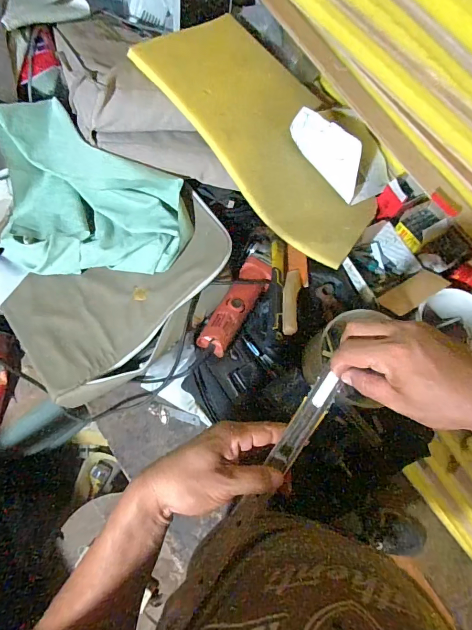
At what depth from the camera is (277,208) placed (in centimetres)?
69.1

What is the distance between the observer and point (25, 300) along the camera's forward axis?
720mm

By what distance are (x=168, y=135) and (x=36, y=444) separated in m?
0.902

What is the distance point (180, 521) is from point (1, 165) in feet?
2.334

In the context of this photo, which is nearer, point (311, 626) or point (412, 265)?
point (311, 626)

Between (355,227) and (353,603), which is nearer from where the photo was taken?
(353,603)

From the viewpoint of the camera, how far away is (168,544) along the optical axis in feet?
2.132

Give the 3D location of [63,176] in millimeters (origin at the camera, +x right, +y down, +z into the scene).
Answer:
(-323, -260, 711)

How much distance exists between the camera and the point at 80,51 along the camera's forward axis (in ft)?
2.158

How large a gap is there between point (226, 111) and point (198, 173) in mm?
124

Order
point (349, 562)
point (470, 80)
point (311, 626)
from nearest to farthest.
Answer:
1. point (311, 626)
2. point (349, 562)
3. point (470, 80)

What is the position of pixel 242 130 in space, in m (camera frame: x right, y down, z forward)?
(0.013, -0.340, 0.699)

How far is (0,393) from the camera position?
96.5 cm

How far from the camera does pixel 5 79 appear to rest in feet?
2.106

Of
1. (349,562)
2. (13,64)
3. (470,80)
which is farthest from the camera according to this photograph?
(13,64)

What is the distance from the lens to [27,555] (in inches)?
39.12

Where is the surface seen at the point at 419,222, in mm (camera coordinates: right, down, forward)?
(356, -180, 733)

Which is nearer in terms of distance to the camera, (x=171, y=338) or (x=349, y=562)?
(x=349, y=562)

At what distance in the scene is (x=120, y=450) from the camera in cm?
70.0

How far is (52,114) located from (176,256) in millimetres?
342

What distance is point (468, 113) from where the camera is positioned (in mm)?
612

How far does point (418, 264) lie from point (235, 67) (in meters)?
0.516

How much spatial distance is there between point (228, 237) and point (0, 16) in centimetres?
52.9
